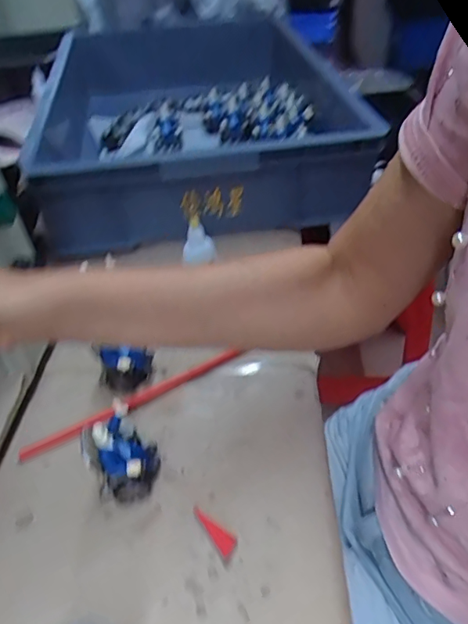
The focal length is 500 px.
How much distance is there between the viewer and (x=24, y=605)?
0.32m

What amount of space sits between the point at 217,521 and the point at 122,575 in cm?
7.3

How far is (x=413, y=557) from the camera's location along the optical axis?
0.38 m

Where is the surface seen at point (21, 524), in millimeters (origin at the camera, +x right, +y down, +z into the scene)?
(-156, 156, 366)

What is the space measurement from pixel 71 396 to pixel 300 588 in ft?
0.83

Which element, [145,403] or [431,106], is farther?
[145,403]

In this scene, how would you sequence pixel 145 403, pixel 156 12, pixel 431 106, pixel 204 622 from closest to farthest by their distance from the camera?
1. pixel 431 106
2. pixel 204 622
3. pixel 145 403
4. pixel 156 12

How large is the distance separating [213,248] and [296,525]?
0.29 m

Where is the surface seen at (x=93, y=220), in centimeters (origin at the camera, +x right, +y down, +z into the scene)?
(-16.4, -10.6, 58.2)

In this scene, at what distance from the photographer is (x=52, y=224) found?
0.55m

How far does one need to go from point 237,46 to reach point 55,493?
96.1 centimetres

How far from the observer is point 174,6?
1.15 meters

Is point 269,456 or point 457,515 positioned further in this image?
point 269,456

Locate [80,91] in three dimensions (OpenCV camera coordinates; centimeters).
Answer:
(-25.5, -36.6, 82.8)

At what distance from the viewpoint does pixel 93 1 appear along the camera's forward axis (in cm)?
103.2

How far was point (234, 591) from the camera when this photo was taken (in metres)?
0.33

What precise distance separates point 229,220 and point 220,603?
42.2 cm

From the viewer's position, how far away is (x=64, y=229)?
568 millimetres

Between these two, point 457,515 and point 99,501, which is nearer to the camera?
point 457,515

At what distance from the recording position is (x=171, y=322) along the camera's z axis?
313mm

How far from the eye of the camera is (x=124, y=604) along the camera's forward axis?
0.32m

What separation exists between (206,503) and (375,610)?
199mm

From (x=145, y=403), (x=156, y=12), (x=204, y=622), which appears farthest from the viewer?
(x=156, y=12)
